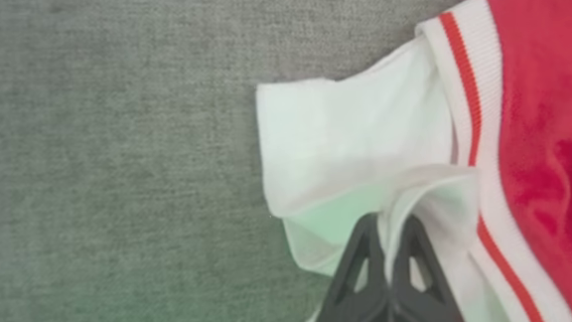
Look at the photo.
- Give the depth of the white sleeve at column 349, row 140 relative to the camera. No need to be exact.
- 13 cm
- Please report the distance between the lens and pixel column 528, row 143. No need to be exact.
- 14 cm
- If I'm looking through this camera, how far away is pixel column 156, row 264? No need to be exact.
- 13 cm
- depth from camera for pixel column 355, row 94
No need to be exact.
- 14 cm
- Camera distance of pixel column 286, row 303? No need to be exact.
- 13 cm
